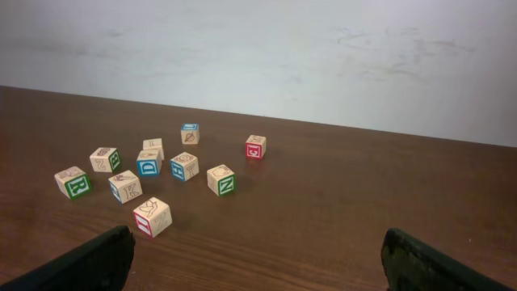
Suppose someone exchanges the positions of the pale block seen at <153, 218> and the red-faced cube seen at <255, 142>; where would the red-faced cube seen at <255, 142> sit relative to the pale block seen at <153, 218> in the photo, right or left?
left
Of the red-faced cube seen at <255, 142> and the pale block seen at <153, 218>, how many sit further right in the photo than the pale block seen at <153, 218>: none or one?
one
